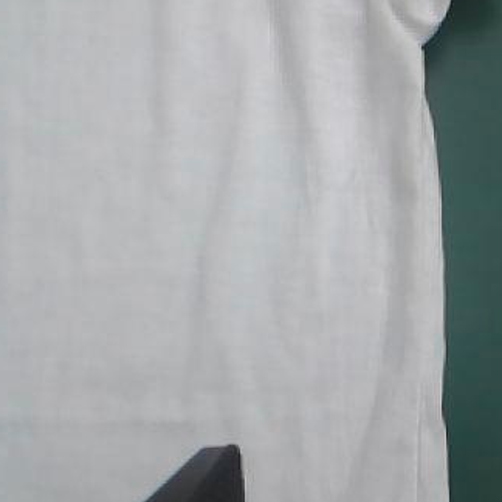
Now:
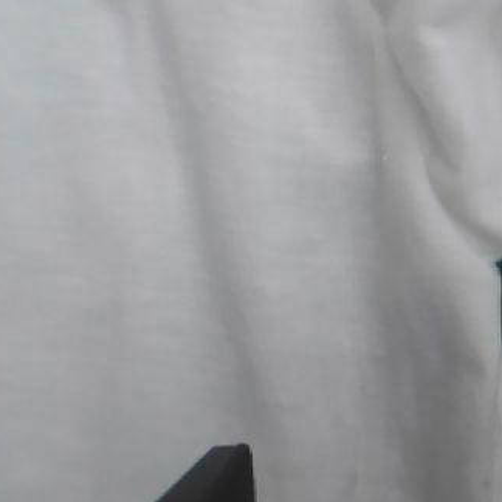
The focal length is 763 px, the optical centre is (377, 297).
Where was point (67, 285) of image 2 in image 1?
[213, 84]
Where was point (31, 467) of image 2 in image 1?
[187, 175]
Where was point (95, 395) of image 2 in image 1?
[224, 137]
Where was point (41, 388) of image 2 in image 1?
[195, 134]
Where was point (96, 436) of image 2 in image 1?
[223, 157]
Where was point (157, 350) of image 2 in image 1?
[257, 114]
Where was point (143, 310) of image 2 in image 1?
[251, 95]
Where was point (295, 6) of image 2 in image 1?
out of view
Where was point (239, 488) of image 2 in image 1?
on the gripper
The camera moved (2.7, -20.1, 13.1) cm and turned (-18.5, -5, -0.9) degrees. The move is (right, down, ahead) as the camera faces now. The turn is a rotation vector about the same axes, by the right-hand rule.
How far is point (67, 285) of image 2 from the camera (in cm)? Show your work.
Same point in image 1: (213, 84)
Lens distortion: small
Without the rotation = (213, 84) rotated by (18.5, 5, 0.9) degrees = (267, -216)
Disparity in y = -216 − 285 = -501 px
Pixels from centre = -216 − 297 = -513 px
Depth = (focal length × move down − pixels from centre × move ahead) ÷ disparity = (763 × (-20.1) − (-513) × 13.1) ÷ (-501) = (-15336.3 − (-6720.3)) ÷ (-501) = -8616 ÷ (-501) = 17.2 cm
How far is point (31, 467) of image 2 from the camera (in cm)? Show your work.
Same point in image 1: (187, 175)
Lens distortion: small
Without the rotation = (187, 175) rotated by (18.5, 5, 0.9) degrees = (244, -99)
Disparity in y = -99 − 467 = -566 px
Pixels from centre = -99 − 297 = -396 px
Depth = (focal length × move down − pixels from centre × move ahead) ÷ disparity = (763 × (-20.1) − (-396) × 13.1) ÷ (-566) = (-15336.3 − (-5187.6)) ÷ (-566) = -10148.7 ÷ (-566) = 17.9 cm
